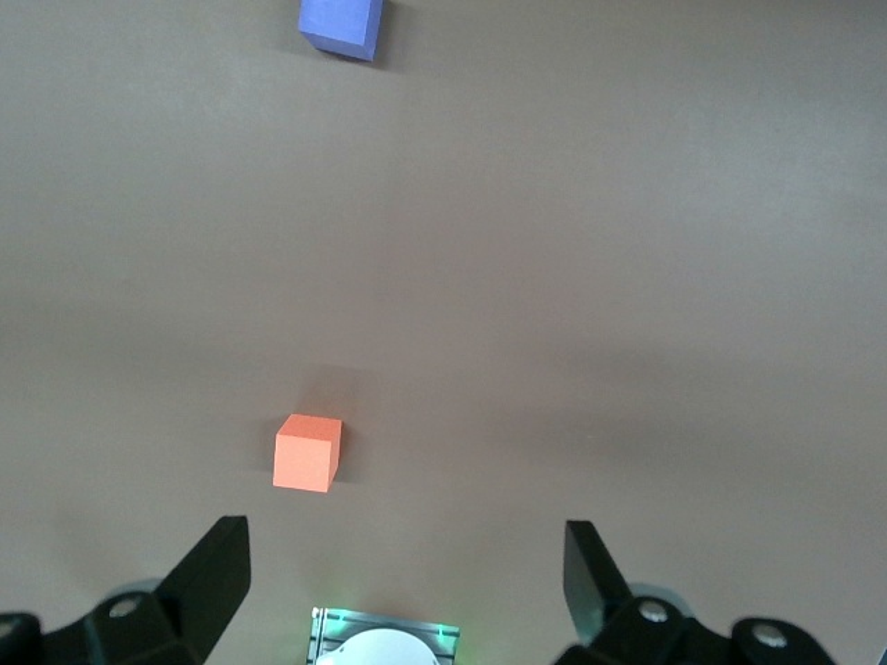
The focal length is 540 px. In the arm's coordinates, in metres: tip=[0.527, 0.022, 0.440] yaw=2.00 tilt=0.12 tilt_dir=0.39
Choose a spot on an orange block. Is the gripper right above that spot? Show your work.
Orange block: at (306, 446)
Going straight down, the gripper lands at: (434, 293)
Error right in the image ≈ -0.139 m
Error up in the image ≈ -0.155 m
Image right, in the arm's axes = (cos(yaw), sin(yaw)) = (cos(2.00), sin(2.00)) = (-0.416, 0.909)
Image up, in the arm's axes = (-sin(yaw), cos(yaw)) = (-0.909, -0.416)
Move = error right · image right + error up · image up = -0.139 · (-0.416, 0.909) + (-0.155) · (-0.909, -0.416) = (0.199, -0.062) m
Target = tip + move = (0.527, 0.022) + (0.199, -0.062) = (0.726, -0.040) m
Distance to move = √(0.199² + (-0.062)²) = 0.208 m
Lined up (within 0.02 m)? 0.208 ≥ 0.02, so no
